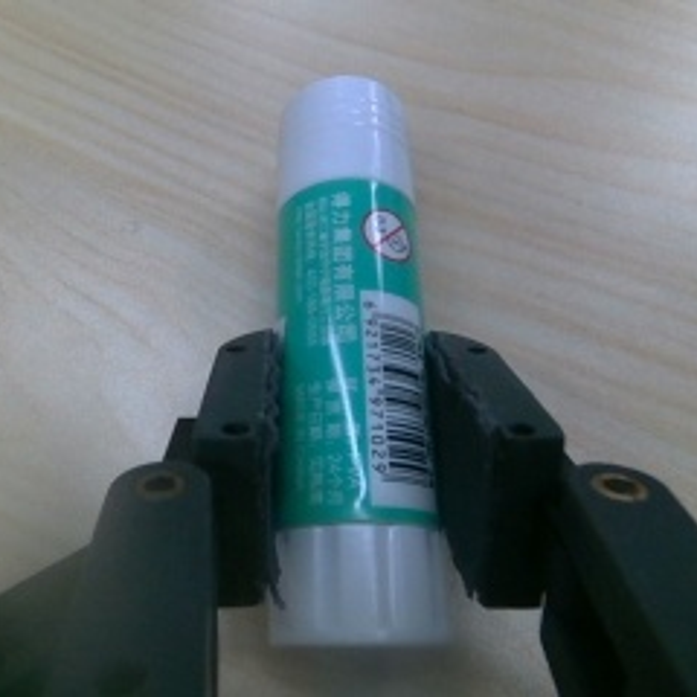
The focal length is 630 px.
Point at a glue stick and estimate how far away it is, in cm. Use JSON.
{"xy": [361, 567], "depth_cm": 7.9}
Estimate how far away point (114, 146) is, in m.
0.147
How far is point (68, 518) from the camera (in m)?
0.109
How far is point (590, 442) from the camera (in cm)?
11.4
